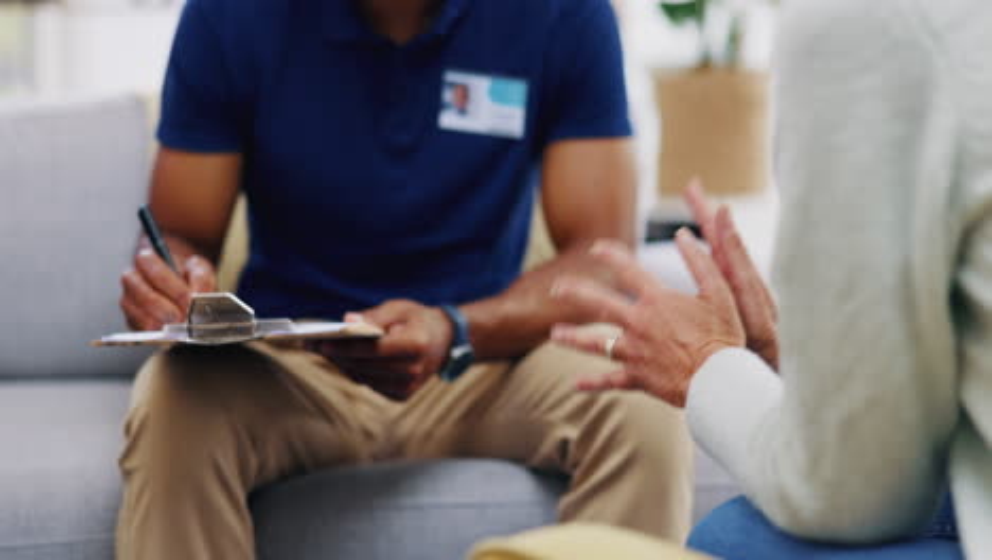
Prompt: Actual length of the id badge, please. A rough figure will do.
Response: 9 centimetres

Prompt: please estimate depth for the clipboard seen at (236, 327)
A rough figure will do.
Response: 168 centimetres

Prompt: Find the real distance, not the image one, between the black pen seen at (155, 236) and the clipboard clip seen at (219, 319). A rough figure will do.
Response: 23 centimetres

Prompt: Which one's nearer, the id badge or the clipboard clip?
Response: The clipboard clip

